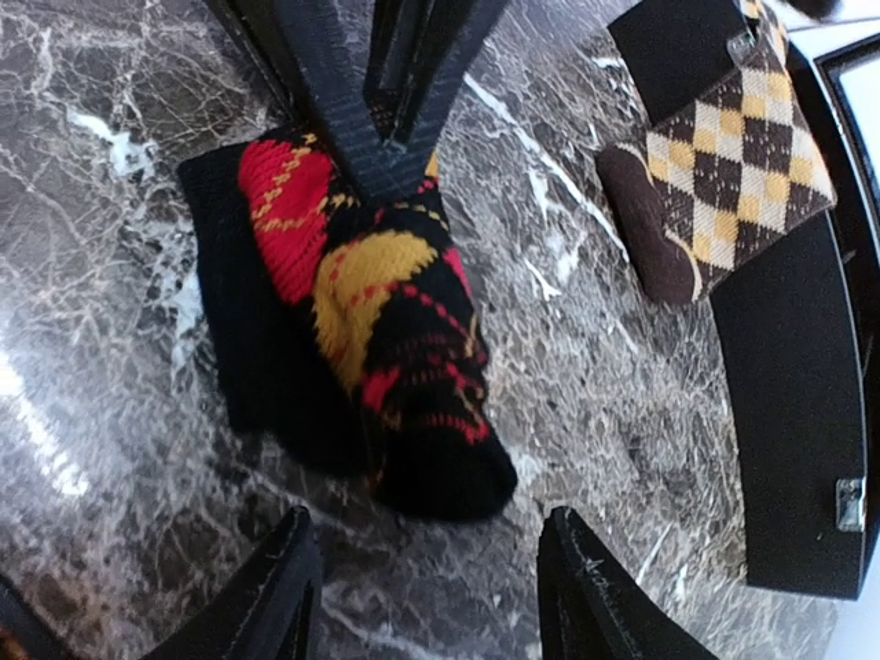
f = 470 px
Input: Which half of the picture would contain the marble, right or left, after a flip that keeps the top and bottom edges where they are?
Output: right
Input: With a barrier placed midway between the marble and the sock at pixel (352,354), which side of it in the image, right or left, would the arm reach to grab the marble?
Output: left
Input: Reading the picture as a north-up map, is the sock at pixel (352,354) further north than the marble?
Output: yes
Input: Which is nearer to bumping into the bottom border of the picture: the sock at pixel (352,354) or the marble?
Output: the marble
